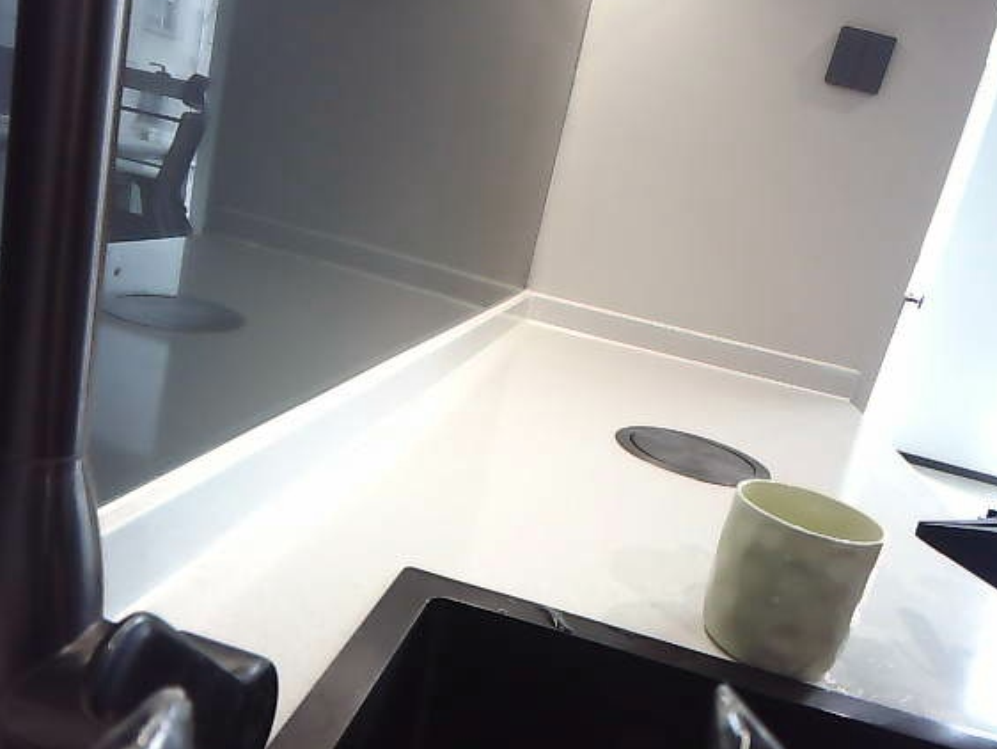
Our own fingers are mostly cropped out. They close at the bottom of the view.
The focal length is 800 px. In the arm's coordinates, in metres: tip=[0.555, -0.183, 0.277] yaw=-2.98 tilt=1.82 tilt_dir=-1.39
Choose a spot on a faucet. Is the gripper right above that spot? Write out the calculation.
Faucet: pixel (39, 414)
Going straight down, the gripper lands: below the picture
Offset right in the picture ≈ -0.118 m
Offset up in the picture ≈ 0.122 m
Picture right, in the arm's axes = (cos(yaw), sin(yaw)) = (cos(-2.98), sin(-2.98)) = (-0.987, -0.161)
Picture up, in the arm's axes = (-sin(yaw), cos(yaw)) = (0.161, -0.987)
Move = offset right × picture right + offset up × picture up = -0.118 × (-0.987, -0.161) + 0.122 × (0.161, -0.987) = (0.136, -0.101) m
Goal = tip + move = (0.555, -0.183) + (0.136, -0.101) = (0.691, -0.284) m
Length of the move = √(0.136² + (-0.101)²) = 0.169 m
Lined up (within 0.02 m)? 0.169 ≥ 0.02, so no
